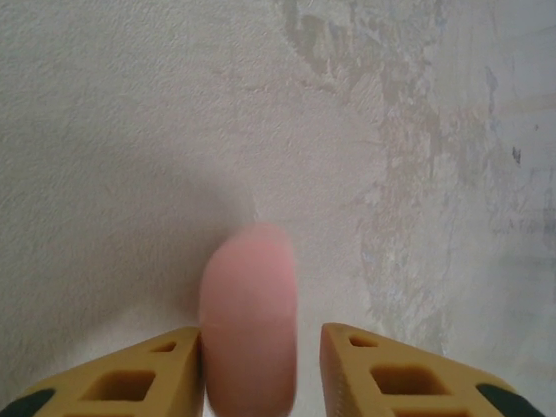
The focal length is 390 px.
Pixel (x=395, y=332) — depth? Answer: I'd estimate 21.3 cm.
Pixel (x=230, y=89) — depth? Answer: I'd estimate 13.4 cm.
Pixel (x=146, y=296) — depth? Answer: I'd estimate 11.0 cm.
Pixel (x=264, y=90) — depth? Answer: I'd estimate 14.6 cm.
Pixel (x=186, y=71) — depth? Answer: I'd estimate 12.1 cm.
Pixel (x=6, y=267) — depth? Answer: I'd estimate 8.5 cm.
